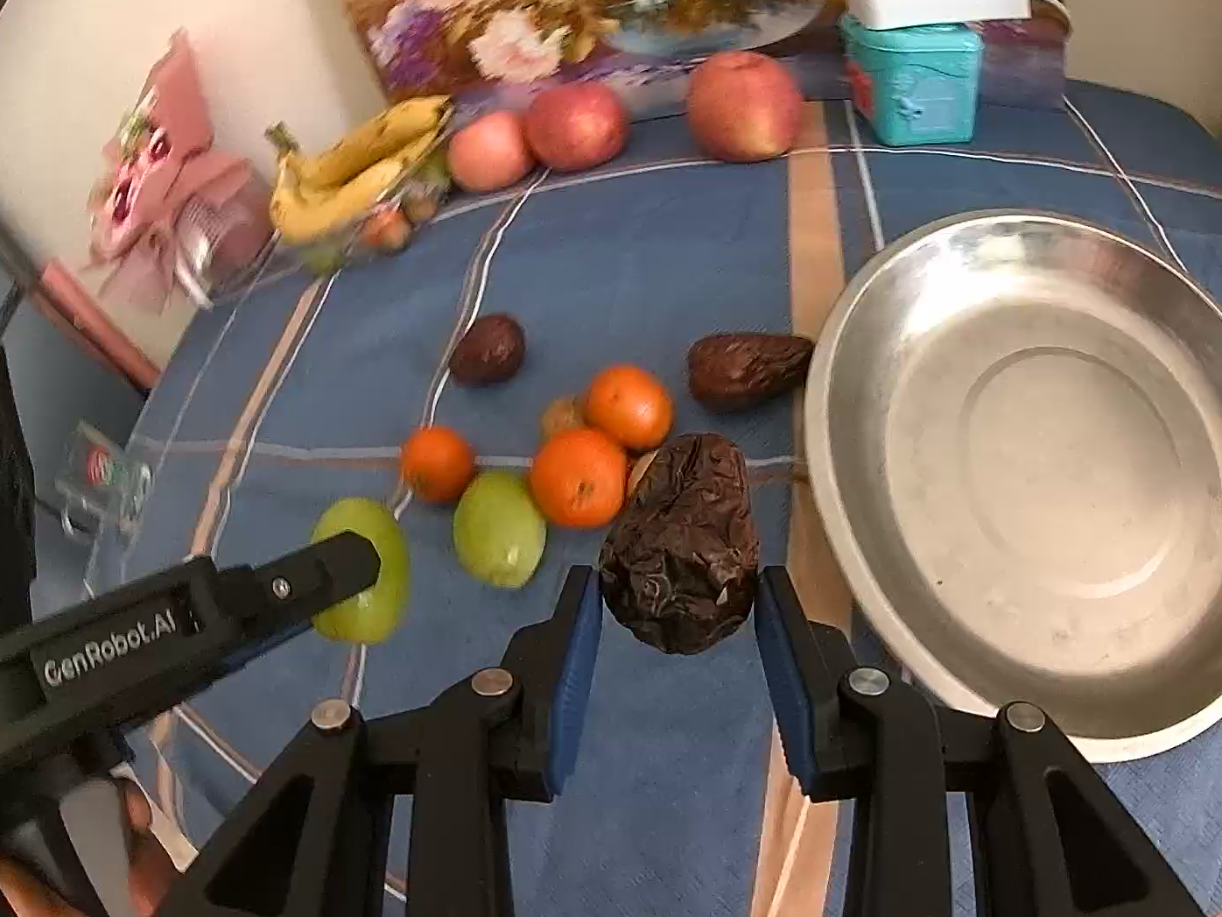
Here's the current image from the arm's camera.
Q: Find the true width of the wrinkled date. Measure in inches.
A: Roughly 1.3 inches.
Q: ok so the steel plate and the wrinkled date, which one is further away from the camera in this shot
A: That would be the steel plate.
